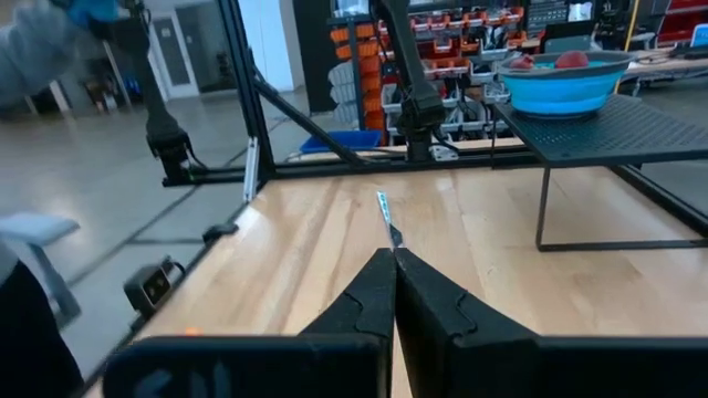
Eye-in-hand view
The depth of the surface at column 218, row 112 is 202.3 inches.
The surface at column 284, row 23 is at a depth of 191.4 inches.
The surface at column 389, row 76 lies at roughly 95.2 inches from the camera.
